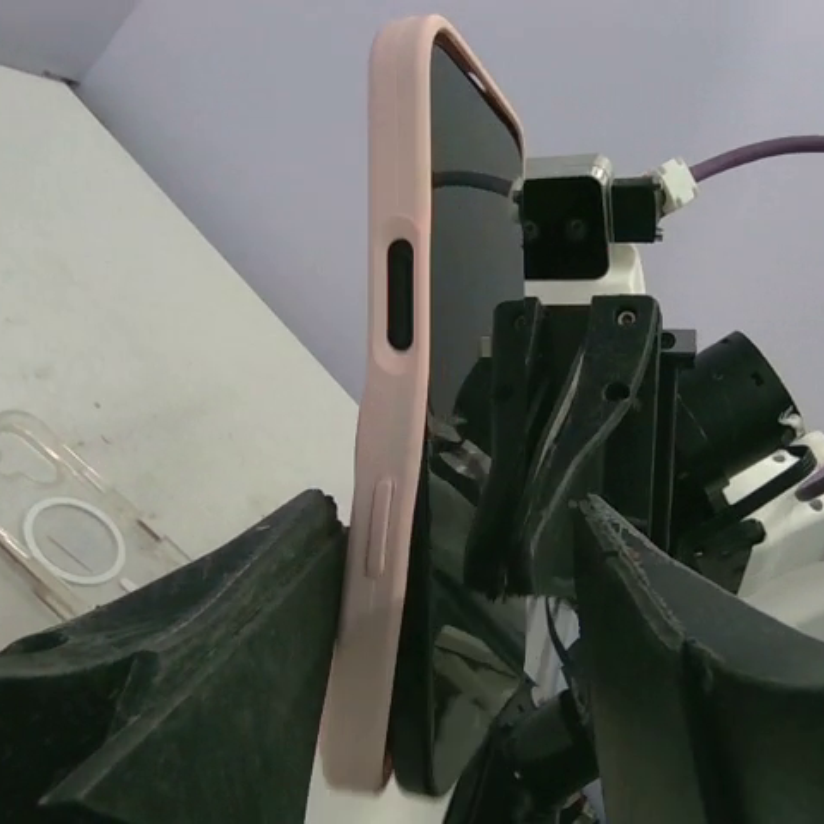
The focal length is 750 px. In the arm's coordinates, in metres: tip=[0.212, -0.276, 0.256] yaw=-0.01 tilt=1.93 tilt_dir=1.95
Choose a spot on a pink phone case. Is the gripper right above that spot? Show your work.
Pink phone case: at (393, 395)
Going straight down, the gripper lands: left of the picture
Gap right in the picture ≈ -0.026 m (measured in the arm's xy plane; from this camera angle, the point appears right of the landing spot)
Gap up in the picture ≈ -0.007 m
Picture right, in the arm's axes = (cos(yaw), sin(yaw)) = (cos(-0.01), sin(-0.01)) = (1.000, -0.010)
Picture up, in the arm's axes = (-sin(yaw), cos(yaw)) = (0.010, 1.000)
Move = gap right × picture right + gap up × picture up = -0.026 × (1.000, -0.010) + (-0.007) × (0.010, 1.000) = (-0.026, -0.007) m
Goal = tip + move = (0.212, -0.276) + (-0.026, -0.007) = (0.186, -0.283) m
Distance to move = √((-0.026)² + (-0.007)²) = 0.027 m
Lined up (within 0.02 m)? 0.027 ≥ 0.02, so no
